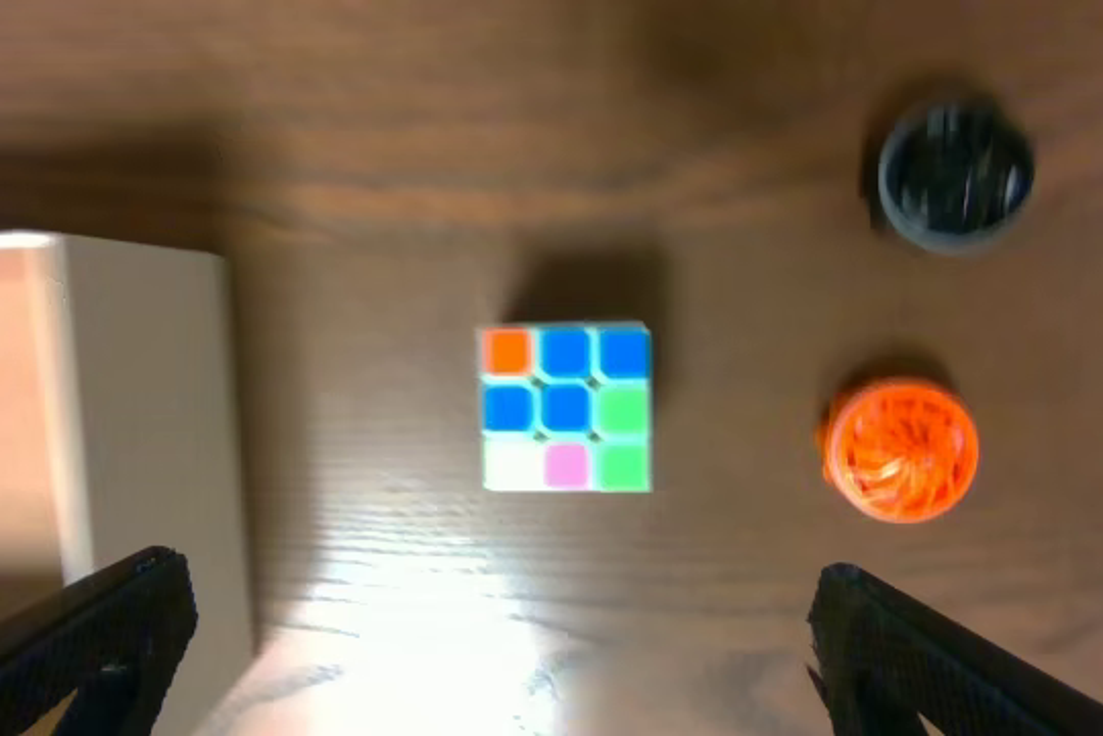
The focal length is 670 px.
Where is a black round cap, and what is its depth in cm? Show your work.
Location: (954, 170)
Opposite edges: (900, 123), (1004, 227)
Size in pixels = √((1004 − 900)² + (227 − 123)²) = 147 px
Real size ≈ 5.2 cm
Depth = focal length × real size ÷ size in pixels = 670 × 5.2 ÷ 147 = 23.7 cm
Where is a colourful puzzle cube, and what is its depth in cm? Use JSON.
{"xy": [566, 405], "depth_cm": 22.2}
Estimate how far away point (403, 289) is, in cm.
28.2
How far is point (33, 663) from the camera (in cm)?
6.6
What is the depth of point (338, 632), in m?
0.297
